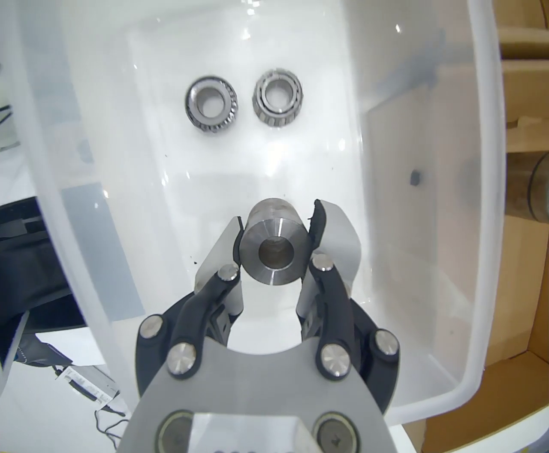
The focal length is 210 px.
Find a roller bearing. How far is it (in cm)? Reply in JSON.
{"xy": [206, 87], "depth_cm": 14.3}
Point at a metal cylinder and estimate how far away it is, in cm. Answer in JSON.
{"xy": [275, 244], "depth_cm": 10.4}
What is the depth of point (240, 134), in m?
0.164
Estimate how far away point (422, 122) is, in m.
0.108
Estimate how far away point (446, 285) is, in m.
0.113
